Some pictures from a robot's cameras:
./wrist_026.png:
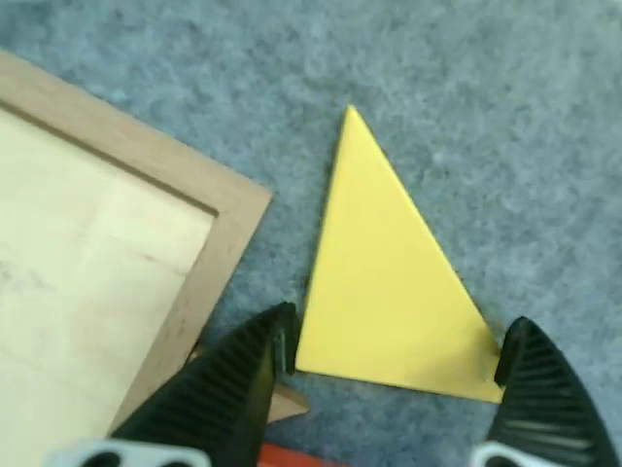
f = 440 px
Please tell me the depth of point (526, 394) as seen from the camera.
About 3.4 in.
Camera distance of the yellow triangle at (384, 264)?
About 4.3 in.
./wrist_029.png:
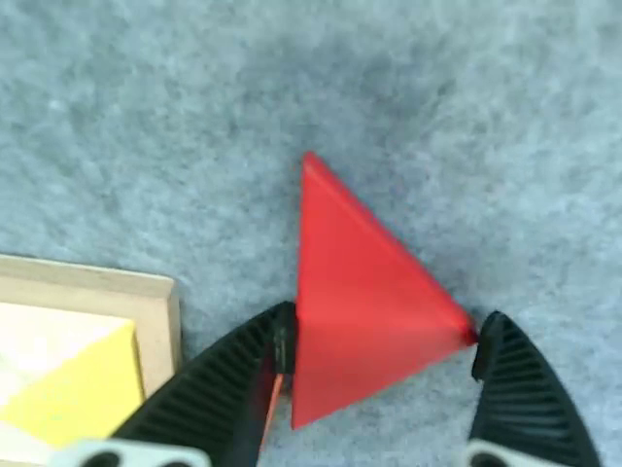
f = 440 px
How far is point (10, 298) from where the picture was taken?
About 4.4 in.
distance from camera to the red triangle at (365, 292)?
About 4.0 in.
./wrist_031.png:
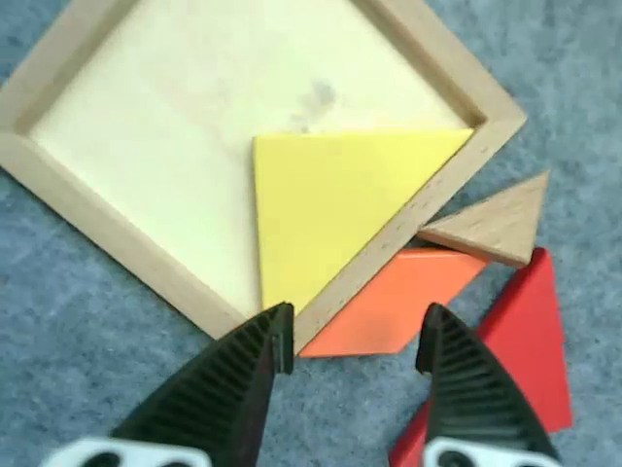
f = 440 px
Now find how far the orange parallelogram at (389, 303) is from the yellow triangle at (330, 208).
About 1.5 in.
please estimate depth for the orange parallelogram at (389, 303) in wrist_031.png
About 5.7 in.
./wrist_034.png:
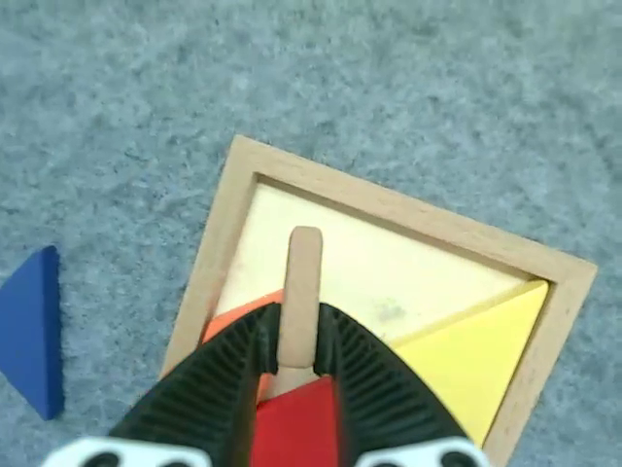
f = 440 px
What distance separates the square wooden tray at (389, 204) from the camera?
About 5.5 in.
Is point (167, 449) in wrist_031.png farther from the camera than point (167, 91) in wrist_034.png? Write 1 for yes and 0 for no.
0
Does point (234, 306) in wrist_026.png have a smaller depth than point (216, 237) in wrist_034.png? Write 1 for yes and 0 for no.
1
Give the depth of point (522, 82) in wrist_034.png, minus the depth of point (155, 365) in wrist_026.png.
1.1 in.
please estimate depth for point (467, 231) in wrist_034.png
About 5.4 in.
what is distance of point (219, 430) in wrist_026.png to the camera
About 3.1 in.
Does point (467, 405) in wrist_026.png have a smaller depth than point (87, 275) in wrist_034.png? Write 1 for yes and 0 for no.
1
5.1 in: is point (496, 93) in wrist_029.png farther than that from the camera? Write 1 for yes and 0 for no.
0
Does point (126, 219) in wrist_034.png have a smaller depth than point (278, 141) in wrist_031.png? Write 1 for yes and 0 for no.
0
